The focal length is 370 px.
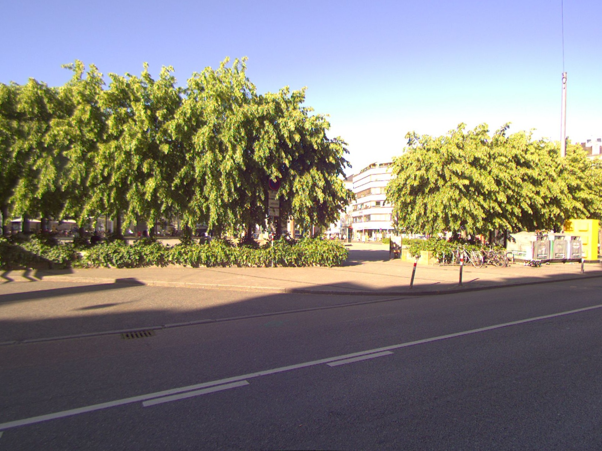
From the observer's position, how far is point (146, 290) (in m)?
9.57

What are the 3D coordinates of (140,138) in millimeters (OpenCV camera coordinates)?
(-5572, -2913, 12966)

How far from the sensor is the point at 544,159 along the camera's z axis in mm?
20037

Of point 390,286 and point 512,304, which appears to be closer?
point 512,304

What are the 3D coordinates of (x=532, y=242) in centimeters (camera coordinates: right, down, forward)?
(1185, 83, 1872)

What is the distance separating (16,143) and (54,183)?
1.60 m

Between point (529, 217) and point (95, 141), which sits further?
point (529, 217)

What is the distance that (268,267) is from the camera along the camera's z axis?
564 inches

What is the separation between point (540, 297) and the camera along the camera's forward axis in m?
8.85

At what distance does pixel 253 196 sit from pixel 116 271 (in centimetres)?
551

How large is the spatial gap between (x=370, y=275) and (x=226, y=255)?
5.90 m

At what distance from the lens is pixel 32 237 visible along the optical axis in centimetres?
1395

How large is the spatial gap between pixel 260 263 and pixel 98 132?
7663 millimetres

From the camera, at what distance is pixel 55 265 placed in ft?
44.5

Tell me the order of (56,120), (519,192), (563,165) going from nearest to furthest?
(56,120) → (519,192) → (563,165)

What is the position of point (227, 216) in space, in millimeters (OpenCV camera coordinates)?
(-2791, -330, 14182)

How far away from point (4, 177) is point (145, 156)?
441 cm

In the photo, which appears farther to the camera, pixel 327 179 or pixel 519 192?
pixel 519 192

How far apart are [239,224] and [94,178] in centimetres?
534

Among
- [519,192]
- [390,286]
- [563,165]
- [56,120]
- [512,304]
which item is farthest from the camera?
[563,165]

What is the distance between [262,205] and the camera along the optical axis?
18.4m

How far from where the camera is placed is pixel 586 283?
38.8ft

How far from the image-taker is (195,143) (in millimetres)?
13365
